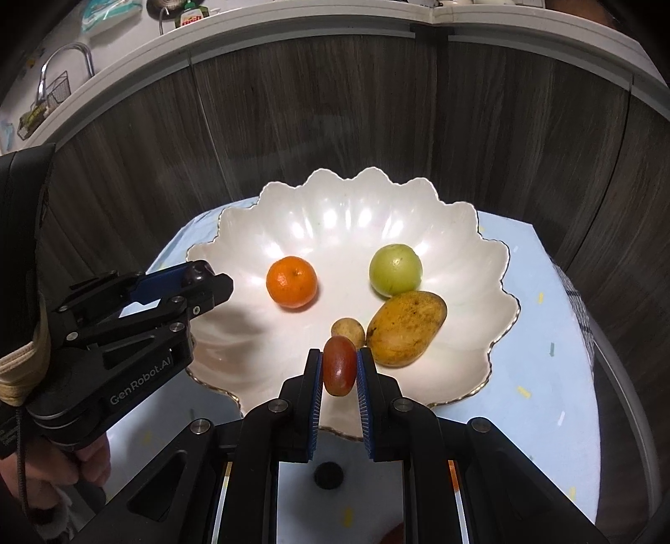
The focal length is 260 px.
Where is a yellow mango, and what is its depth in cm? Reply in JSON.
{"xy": [406, 329], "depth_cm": 17.7}
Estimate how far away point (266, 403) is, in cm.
7.9
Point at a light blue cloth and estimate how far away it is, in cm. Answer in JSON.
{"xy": [553, 335], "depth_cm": 18.9}
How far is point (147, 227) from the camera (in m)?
0.40
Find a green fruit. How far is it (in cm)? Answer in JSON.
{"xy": [395, 270], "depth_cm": 20.9}
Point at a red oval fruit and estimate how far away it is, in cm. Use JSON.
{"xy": [339, 365], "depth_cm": 11.3}
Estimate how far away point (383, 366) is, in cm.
18.8
